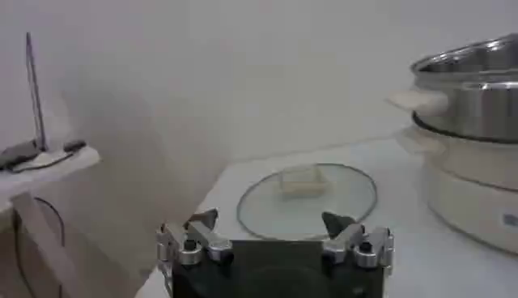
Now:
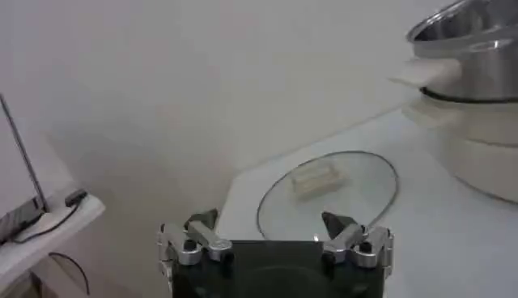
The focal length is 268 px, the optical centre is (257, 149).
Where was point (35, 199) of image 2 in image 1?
[34, 141]
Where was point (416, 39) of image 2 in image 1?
[421, 70]
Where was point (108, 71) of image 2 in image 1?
[132, 37]
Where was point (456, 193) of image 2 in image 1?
[426, 220]
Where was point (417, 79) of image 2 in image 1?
[409, 104]
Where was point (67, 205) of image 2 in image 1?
[65, 149]
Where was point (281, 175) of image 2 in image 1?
[271, 172]
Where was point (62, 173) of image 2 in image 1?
[65, 123]
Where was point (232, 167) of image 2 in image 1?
[227, 155]
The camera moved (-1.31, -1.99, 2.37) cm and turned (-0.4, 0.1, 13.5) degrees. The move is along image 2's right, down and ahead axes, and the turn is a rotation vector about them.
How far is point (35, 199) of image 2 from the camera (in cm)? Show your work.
In image 1: (34, 141)
Lens distortion: small
With the camera's turn undone = (34, 141) rotated by (0.4, -0.1, -13.5) degrees = (37, 192)
Parallax in y = 192 - 199 = -7 px, too small to triangulate
Estimated depth ≈ 76.0 cm
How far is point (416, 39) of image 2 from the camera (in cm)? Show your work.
In image 1: (421, 70)
Lens distortion: small
With the camera's turn undone = (421, 70) rotated by (0.4, -0.1, -13.5) degrees = (398, 32)
Parallax in x = 398 - 416 = -18 px
Pixels from centre = 398 - 257 = 141 px
Depth = (focal length × move right - pixels from centre × move ahead) / parallax = (268 × (-1.31) - 141 × 2.37) / (-18) = (-351.08 - 334.17) / (-18) = -685.25 / (-18) = 38.1 cm
